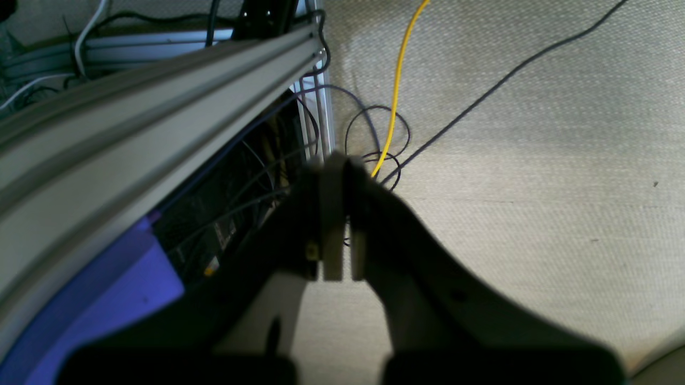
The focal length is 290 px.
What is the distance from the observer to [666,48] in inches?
20.81

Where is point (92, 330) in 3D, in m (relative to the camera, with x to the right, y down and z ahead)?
(-0.110, 0.060, 0.126)

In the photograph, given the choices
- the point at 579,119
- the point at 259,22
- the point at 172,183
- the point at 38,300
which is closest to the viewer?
the point at 38,300

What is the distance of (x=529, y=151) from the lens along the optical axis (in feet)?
2.195

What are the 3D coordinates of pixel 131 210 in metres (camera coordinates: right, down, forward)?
(-0.117, 0.010, 0.161)

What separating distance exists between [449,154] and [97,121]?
26.32 inches

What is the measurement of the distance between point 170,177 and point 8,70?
928mm

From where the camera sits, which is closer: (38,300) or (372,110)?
(38,300)

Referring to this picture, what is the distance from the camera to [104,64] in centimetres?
67.2

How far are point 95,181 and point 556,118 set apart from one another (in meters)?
0.766

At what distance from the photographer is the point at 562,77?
0.578 metres

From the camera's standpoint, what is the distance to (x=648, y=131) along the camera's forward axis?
611mm

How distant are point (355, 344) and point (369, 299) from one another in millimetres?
311

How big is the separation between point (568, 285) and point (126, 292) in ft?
3.624

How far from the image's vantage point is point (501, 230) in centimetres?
80.1

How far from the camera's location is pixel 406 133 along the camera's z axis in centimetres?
68.4

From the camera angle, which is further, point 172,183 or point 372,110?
point 372,110

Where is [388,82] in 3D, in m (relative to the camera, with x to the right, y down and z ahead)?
(0.097, -0.236, 0.627)

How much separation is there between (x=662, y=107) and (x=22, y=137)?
92.3cm

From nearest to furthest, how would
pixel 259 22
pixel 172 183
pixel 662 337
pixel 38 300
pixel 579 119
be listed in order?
pixel 38 300 < pixel 172 183 < pixel 259 22 < pixel 579 119 < pixel 662 337

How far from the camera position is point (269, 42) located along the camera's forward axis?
13.21 inches

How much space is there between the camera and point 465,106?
63.4 cm

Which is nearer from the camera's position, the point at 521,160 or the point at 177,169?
the point at 177,169
